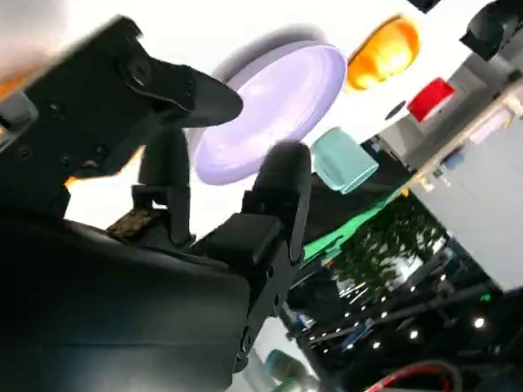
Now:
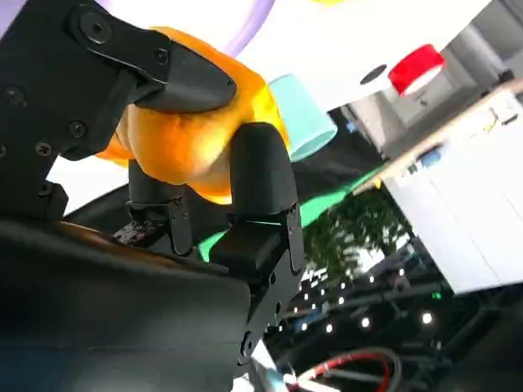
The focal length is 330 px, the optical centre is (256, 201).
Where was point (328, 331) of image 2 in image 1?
[375, 347]
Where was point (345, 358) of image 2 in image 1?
[398, 374]
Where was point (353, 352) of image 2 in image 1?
[406, 367]
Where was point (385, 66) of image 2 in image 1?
[404, 102]
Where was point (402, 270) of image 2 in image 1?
[443, 275]
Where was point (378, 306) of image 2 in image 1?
[424, 315]
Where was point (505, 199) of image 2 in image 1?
out of view
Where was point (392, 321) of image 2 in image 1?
[442, 330]
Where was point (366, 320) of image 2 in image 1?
[414, 332]
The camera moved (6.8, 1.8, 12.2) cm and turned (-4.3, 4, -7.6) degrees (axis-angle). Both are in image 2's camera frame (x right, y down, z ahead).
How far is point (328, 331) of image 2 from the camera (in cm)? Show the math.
Same point in image 1: (375, 347)
Lens distortion: small
Without the rotation = (375, 347) rotated by (4.3, -4, 7.6) degrees = (329, 328)
Parallax in y = 328 - 331 = -3 px, too small to triangulate
Estimated depth ≈ 471.7 cm
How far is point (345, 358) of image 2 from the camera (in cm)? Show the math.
Same point in image 1: (398, 374)
Lens distortion: small
Without the rotation = (398, 374) rotated by (4.3, -4, 7.6) degrees = (346, 354)
Parallax in y = 354 - 358 = -4 px, too small to triangulate
Estimated depth ≈ 438.8 cm
